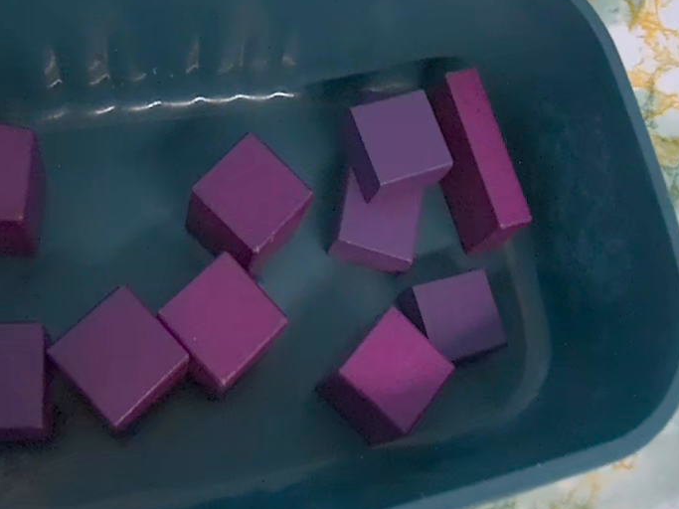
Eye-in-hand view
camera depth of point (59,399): 0.21 m
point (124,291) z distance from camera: 0.20 m
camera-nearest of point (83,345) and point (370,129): point (83,345)
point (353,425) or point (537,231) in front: point (353,425)
